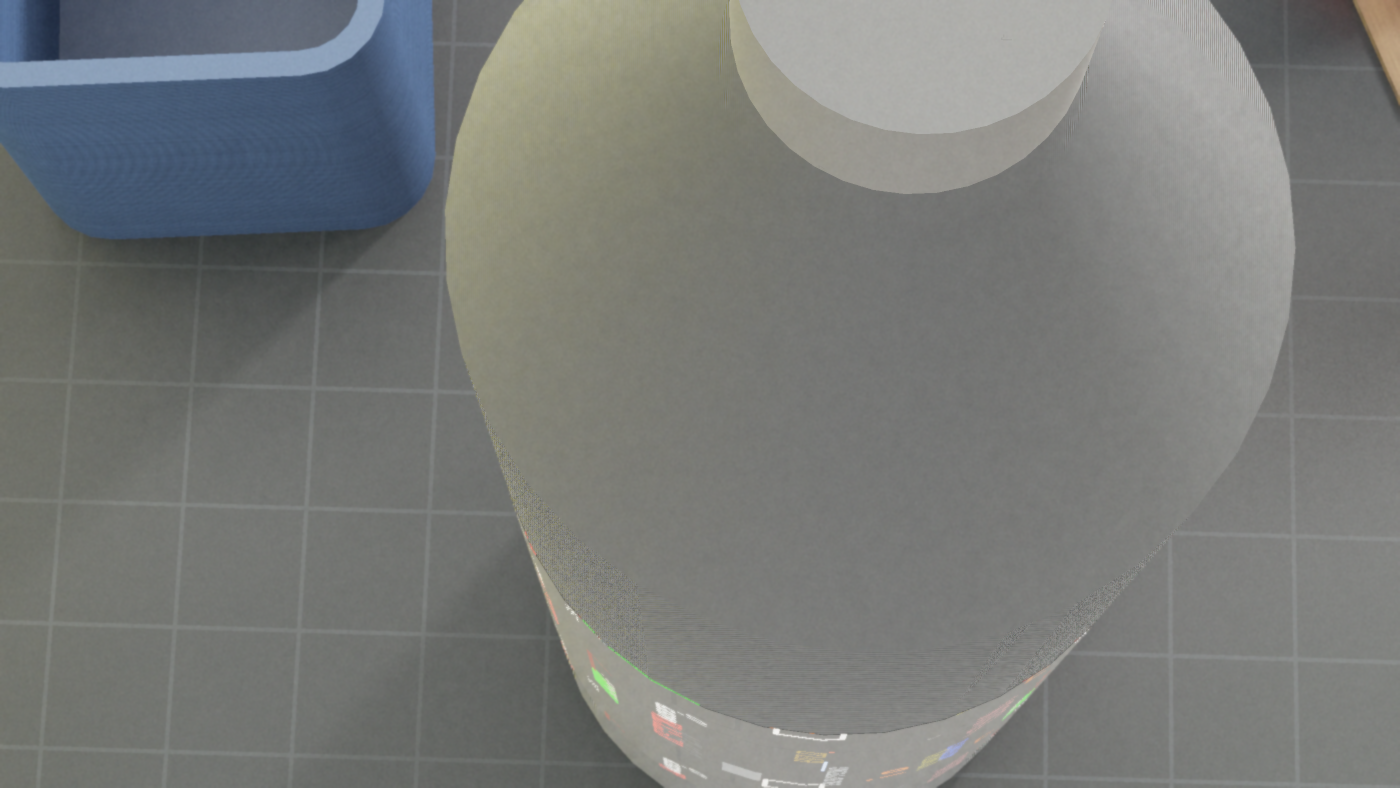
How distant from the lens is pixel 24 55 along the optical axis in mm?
520

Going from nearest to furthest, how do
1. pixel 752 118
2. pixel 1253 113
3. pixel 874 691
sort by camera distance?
pixel 752 118 → pixel 1253 113 → pixel 874 691

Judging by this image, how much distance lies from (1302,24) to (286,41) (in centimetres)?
19.1

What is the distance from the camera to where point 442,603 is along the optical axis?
530mm

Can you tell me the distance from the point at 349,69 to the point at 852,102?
0.825 feet

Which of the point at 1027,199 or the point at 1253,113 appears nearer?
the point at 1027,199

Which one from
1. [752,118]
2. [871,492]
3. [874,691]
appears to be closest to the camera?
[752,118]

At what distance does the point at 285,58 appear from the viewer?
461 mm

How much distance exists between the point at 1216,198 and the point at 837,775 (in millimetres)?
163

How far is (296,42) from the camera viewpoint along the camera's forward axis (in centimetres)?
55.0

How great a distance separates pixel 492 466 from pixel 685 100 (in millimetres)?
283

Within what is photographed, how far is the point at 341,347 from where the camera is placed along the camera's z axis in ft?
1.77

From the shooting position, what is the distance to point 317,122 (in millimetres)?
483

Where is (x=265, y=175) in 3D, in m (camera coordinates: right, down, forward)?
(-0.076, -0.038, 0.510)

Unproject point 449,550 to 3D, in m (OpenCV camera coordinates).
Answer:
(-0.045, 0.028, 0.532)

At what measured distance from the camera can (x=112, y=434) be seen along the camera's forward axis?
537 mm

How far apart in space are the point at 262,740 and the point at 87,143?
11.2 cm

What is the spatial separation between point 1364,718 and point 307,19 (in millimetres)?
233

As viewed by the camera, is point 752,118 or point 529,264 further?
point 529,264

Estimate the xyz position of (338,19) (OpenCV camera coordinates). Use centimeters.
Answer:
(-6.8, -7.0, 55.1)

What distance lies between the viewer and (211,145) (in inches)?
19.40

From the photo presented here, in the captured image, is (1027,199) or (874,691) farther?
(874,691)

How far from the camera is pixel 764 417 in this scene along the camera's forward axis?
27.0cm
